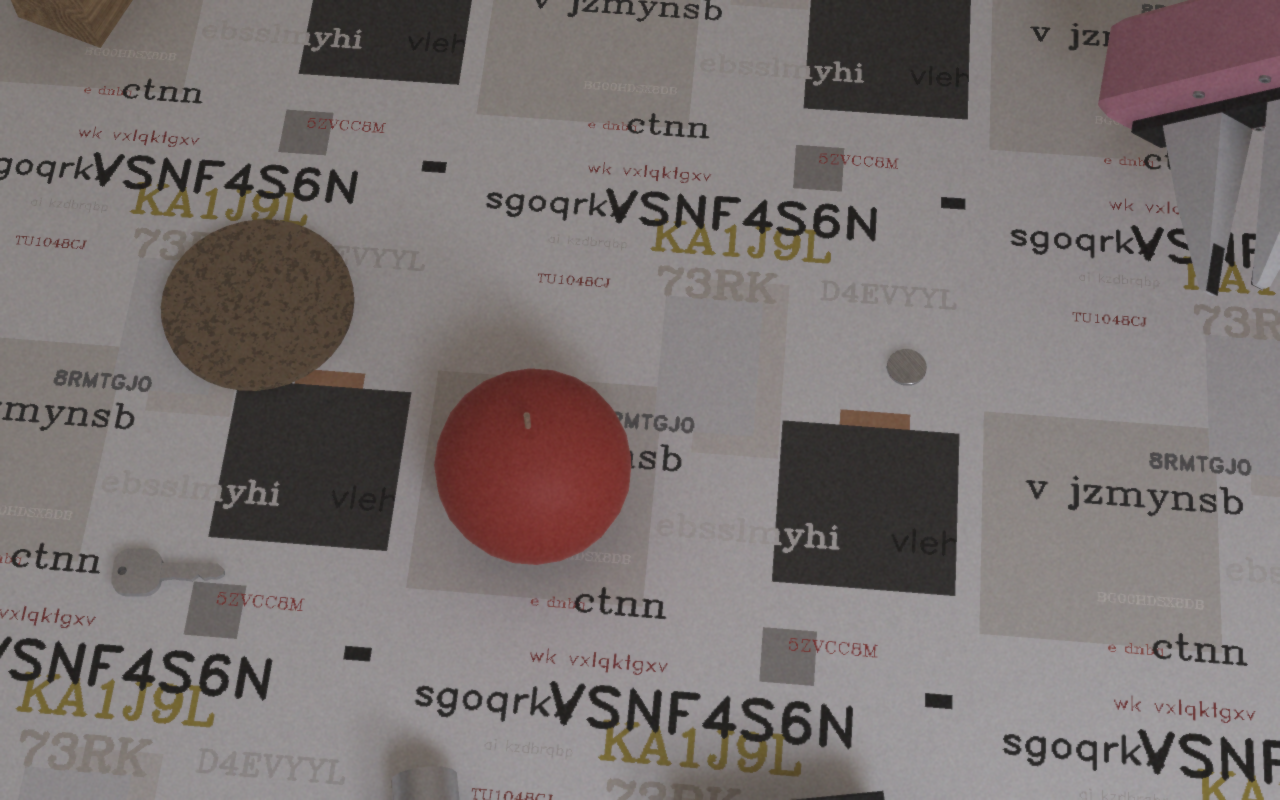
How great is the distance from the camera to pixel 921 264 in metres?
1.013

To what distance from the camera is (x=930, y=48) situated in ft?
3.505

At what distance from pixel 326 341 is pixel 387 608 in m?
0.133

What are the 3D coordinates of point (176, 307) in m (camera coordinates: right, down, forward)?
(-0.213, -0.043, 1.002)

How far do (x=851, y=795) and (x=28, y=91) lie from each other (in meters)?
0.529

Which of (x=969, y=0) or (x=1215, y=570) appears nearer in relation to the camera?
(x=1215, y=570)

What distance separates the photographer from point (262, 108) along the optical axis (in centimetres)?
105.6

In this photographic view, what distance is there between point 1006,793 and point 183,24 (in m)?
0.545

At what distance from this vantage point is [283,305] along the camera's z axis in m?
1.002

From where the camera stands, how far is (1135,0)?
1080 mm

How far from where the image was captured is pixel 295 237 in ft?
3.341

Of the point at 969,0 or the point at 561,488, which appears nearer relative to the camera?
the point at 561,488

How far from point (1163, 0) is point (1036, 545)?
1.002ft

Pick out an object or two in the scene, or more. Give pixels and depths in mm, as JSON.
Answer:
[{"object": "coaster", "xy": [257, 305], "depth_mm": 1002}]

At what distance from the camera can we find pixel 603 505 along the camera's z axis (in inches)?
35.50

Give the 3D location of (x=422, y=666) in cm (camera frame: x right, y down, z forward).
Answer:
(-9.2, 11.3, 92.6)

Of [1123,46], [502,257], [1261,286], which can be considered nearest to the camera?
[1261,286]

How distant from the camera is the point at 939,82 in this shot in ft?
3.475
